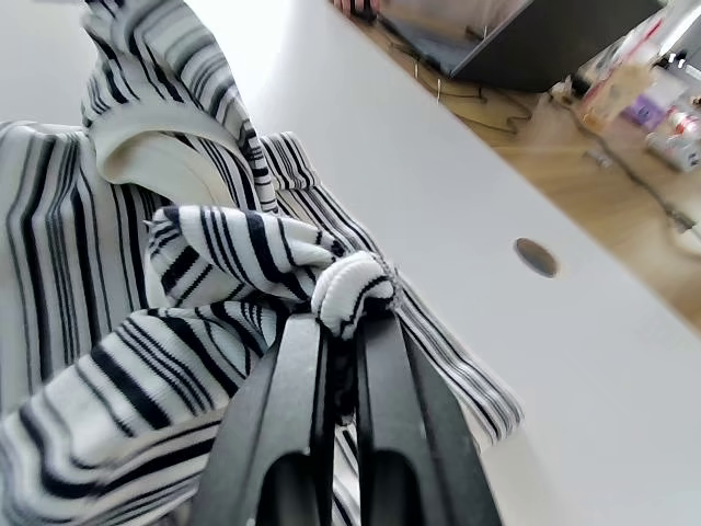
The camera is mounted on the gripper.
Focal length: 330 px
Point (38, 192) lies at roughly 7in from the camera.
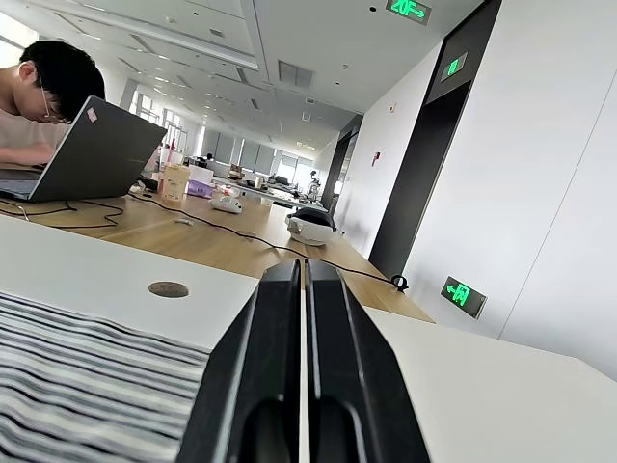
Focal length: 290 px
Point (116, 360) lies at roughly 10in from the camera.
